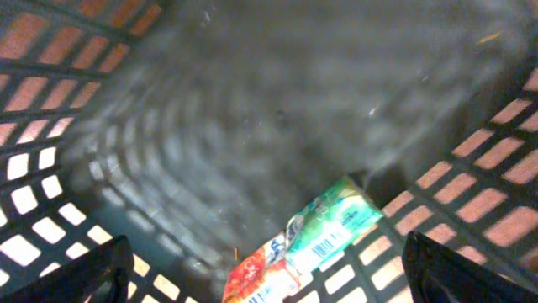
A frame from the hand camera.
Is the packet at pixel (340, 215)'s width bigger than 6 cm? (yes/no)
No.

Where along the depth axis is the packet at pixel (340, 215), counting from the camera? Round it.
Approx. 20 cm.

